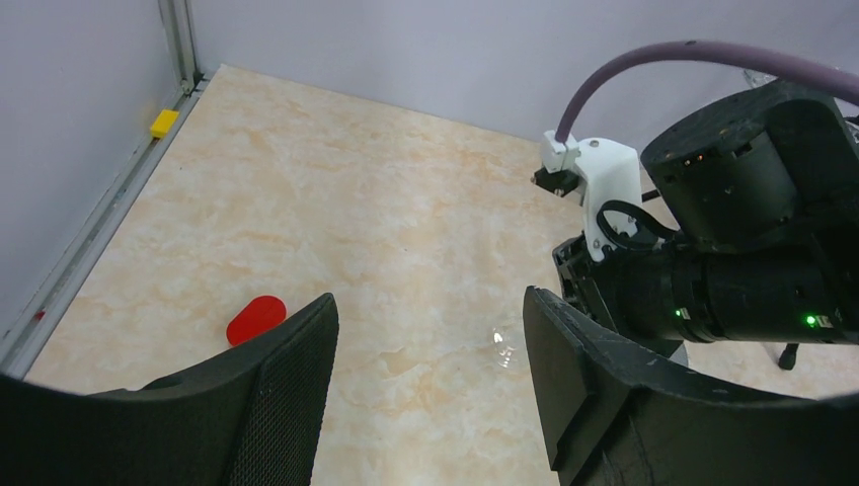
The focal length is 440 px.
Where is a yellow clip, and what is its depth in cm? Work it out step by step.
Pixel: (162, 122)
Endpoints: (154, 138), (172, 109)
Size in the image = √((172 - 154)² + (138 - 109)²) = 34 px
Actual size ≈ 5.2 cm
Depth = focal length × actual size / size in the image = 440 × 5.2 / 34 = 67.3 cm
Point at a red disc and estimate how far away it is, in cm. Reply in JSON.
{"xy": [255, 316], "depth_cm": 42.8}
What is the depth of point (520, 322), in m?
0.550
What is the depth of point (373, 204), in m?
0.604
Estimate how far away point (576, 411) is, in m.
0.095
